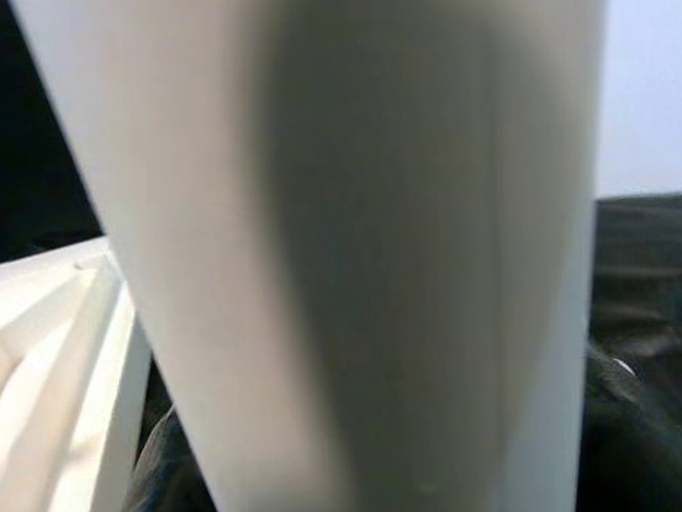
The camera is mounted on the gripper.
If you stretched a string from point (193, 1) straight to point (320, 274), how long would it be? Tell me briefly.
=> 2.7 centimetres
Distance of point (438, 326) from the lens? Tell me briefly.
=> 5.3 centimetres, roughly.
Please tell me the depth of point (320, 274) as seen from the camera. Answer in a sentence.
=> The depth is 4.9 centimetres.
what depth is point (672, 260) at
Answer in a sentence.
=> Point (672, 260) sits about 25.9 centimetres away.
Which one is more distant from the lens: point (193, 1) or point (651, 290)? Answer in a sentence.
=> Point (651, 290) is the farther one.
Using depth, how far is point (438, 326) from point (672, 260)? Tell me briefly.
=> Approximately 26.0 centimetres.
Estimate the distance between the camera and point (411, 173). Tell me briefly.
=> Somewhere near 4.7 centimetres.
